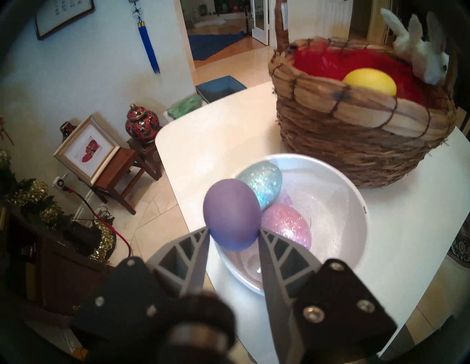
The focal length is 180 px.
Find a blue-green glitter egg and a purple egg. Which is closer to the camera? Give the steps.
Blue-green glitter egg: at (263, 176), depth ≈ 16.9 cm
Purple egg: at (230, 207), depth ≈ 11.3 cm
Comparison: 11.3 < 16.9
Closer to the camera: purple egg
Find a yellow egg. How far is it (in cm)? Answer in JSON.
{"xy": [372, 78], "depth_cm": 13.9}
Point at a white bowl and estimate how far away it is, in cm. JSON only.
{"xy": [322, 194], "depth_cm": 18.8}
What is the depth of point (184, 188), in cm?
24.5
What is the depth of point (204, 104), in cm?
123.3
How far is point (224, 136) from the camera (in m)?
0.302
